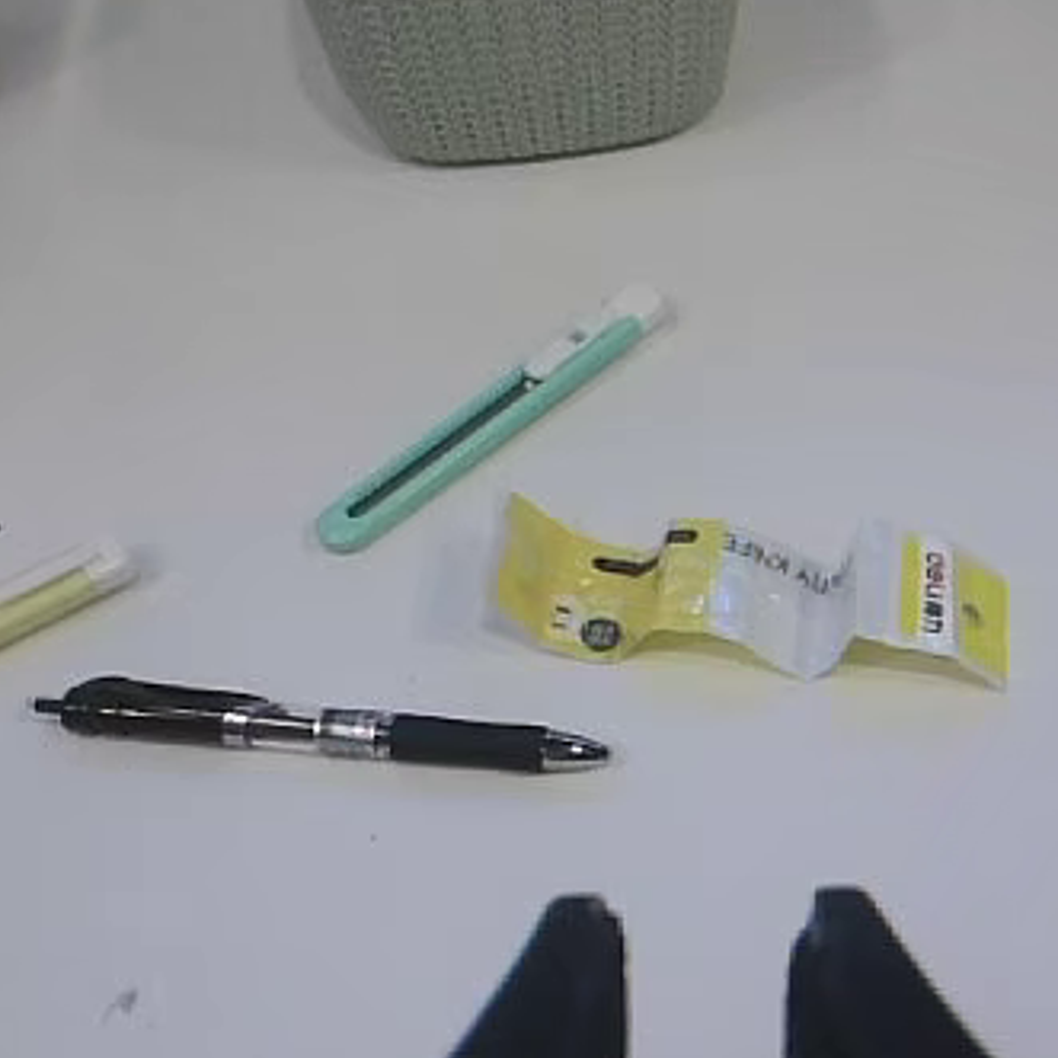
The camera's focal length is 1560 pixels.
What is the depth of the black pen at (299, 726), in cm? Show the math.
Physical size ≈ 14.6 cm
Endpoints: (37, 699), (609, 759)
Apparent size = sqrt((609 - 37)^2 + (759 - 699)^2) = 575 px
Distance from the camera = focal length * physical size / apparent size = 1560 * 14.6 / 575 = 39.6 cm
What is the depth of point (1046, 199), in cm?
50.9
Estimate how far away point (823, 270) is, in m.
0.494
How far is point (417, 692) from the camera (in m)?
0.402
